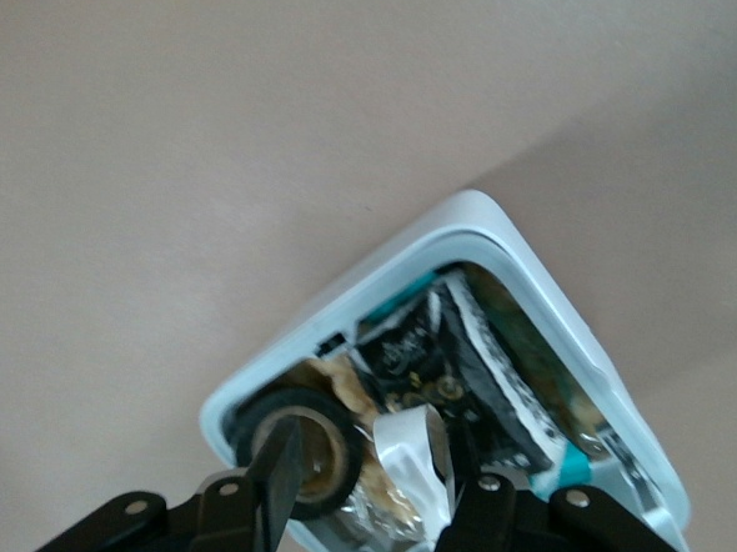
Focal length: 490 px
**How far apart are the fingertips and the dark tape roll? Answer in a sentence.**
It measures 1.2 inches.

